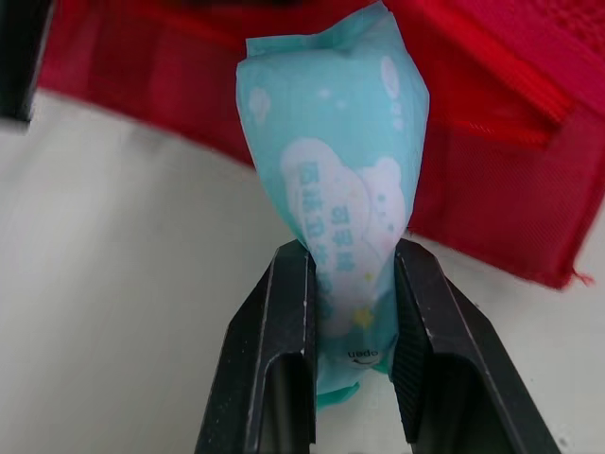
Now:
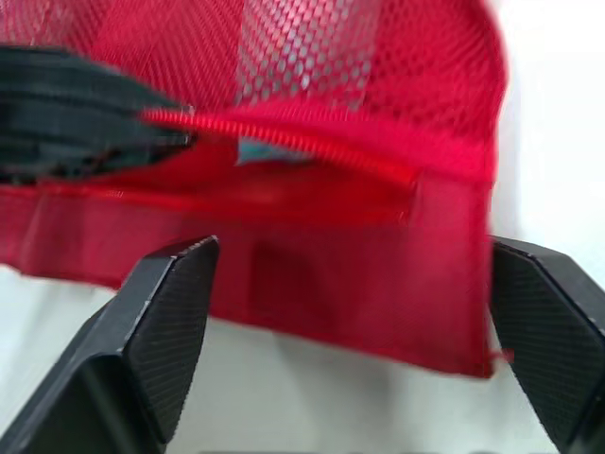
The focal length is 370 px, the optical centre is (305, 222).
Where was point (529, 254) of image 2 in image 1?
on the gripper
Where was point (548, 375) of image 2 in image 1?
on the gripper
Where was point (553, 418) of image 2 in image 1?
on the gripper
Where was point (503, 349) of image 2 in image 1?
on the gripper
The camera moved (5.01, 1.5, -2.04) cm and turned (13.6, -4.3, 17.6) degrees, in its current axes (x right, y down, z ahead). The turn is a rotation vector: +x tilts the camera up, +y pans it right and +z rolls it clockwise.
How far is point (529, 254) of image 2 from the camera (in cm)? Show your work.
In image 1: it moves with the camera, so can't triangulate
Depth by eye ~ 7.4 cm
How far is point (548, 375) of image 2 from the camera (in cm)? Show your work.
In image 1: it moves with the camera, so can't triangulate
Depth by eye ~ 6.9 cm
